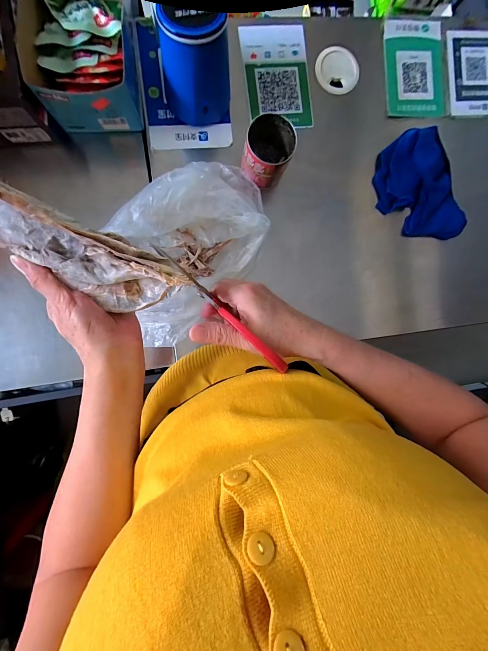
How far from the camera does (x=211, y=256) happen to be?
0.411 m

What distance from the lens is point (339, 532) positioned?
0.129 metres

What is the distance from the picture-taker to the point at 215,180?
1.250 ft

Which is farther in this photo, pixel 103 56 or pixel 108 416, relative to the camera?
pixel 103 56

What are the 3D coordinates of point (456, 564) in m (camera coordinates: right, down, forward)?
(0.094, 0.105, 0.123)

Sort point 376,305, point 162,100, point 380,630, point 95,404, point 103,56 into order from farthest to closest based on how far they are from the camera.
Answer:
1. point 376,305
2. point 162,100
3. point 103,56
4. point 95,404
5. point 380,630

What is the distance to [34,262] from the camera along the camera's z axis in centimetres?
24.0

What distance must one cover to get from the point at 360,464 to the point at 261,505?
55 millimetres

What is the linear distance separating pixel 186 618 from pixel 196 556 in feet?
0.064

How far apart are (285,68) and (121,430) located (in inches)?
21.46

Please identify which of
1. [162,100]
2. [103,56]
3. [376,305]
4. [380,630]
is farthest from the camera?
[376,305]

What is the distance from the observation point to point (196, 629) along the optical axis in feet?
0.371

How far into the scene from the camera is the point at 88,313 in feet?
0.816

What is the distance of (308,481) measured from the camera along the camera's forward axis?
143 mm

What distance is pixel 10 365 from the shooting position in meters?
0.386

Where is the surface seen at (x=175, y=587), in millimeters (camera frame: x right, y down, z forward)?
(-29, 113, 121)

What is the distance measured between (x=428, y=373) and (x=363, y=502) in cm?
20.6

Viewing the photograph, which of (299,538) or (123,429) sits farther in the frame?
(123,429)

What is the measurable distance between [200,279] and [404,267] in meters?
1.719

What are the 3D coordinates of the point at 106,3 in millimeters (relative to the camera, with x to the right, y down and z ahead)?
(-185, -434, 378)

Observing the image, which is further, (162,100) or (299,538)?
(162,100)

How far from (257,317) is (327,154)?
339mm

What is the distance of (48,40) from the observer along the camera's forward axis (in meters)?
0.342
